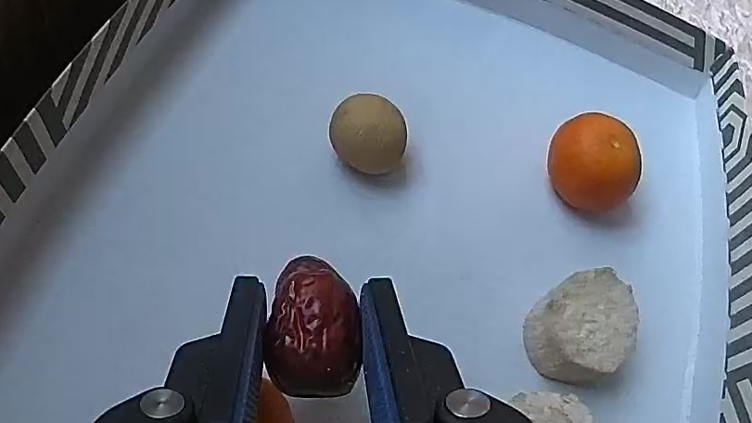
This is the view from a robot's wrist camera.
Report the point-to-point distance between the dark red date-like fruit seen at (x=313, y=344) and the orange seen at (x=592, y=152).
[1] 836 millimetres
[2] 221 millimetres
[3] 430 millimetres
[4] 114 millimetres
[4] 114 millimetres

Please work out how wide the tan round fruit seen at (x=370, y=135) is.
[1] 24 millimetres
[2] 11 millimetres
[1] 24 millimetres

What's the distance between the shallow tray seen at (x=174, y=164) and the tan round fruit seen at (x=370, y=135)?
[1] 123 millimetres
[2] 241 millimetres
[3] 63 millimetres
[3] 63 millimetres

